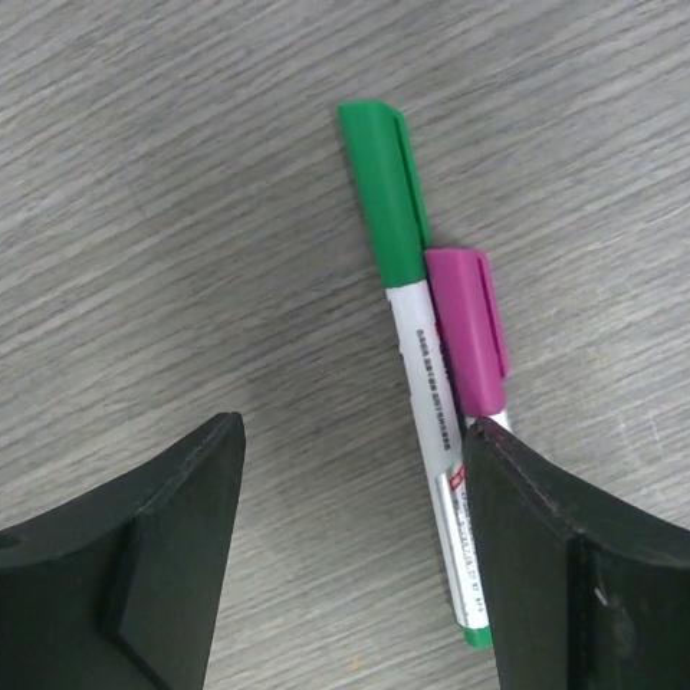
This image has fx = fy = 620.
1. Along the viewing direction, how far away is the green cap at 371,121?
~5.3 inches.
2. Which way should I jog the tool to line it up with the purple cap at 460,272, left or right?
Right.
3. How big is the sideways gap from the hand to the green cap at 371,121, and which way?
0.2 inches right.
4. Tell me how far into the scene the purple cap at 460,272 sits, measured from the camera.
~5.6 inches.
